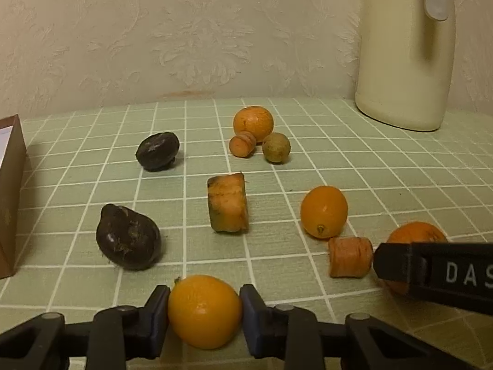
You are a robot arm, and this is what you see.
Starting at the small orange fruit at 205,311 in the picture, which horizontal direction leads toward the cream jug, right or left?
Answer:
Right
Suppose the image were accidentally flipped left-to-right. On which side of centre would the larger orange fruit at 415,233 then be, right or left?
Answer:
Left
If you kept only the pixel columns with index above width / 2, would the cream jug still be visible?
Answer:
Yes
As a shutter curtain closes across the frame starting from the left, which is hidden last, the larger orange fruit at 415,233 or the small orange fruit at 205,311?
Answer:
The larger orange fruit
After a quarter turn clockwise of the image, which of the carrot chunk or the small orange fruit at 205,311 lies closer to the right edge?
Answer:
The carrot chunk
